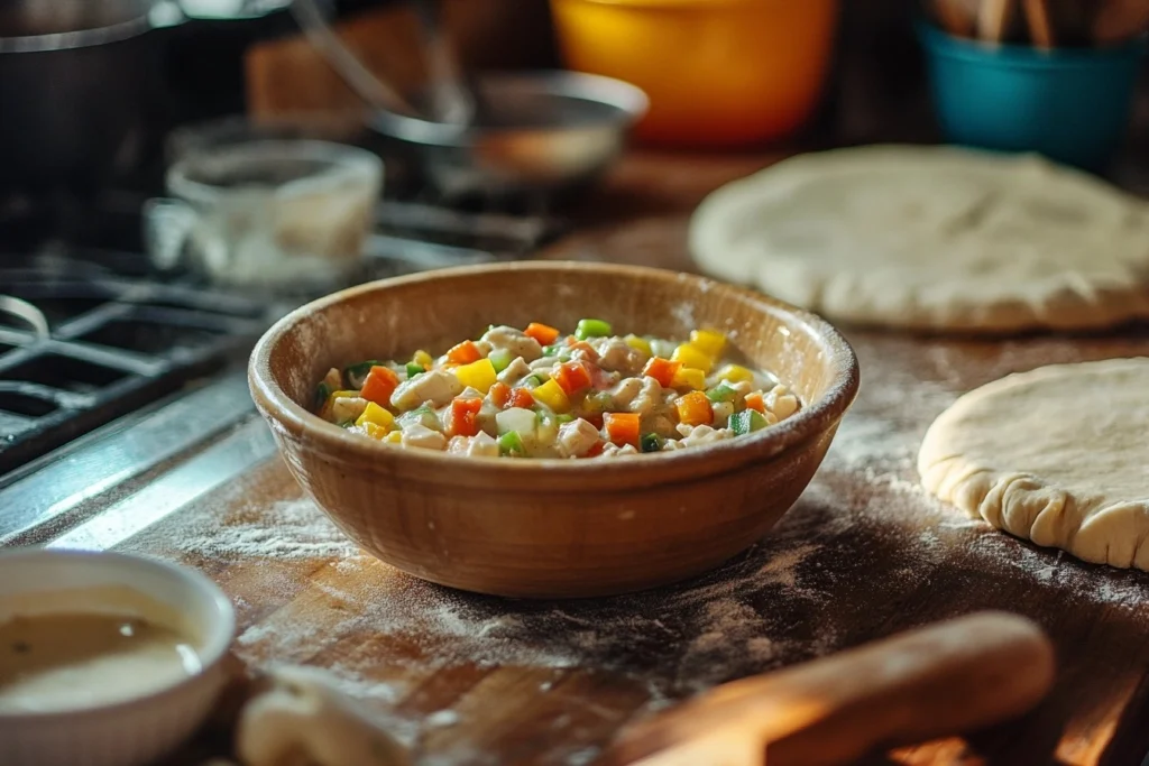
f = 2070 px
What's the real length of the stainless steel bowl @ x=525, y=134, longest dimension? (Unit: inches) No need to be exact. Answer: 7 inches.
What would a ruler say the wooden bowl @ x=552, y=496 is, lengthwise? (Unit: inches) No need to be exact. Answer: 9 inches.
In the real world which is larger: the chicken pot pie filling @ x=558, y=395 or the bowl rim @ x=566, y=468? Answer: The bowl rim.
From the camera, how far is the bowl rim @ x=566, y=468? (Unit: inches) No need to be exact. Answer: 32 inches.
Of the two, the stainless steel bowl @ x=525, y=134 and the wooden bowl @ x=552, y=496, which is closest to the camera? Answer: The wooden bowl.
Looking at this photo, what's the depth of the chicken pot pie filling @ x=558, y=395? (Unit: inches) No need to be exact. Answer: 35 inches.
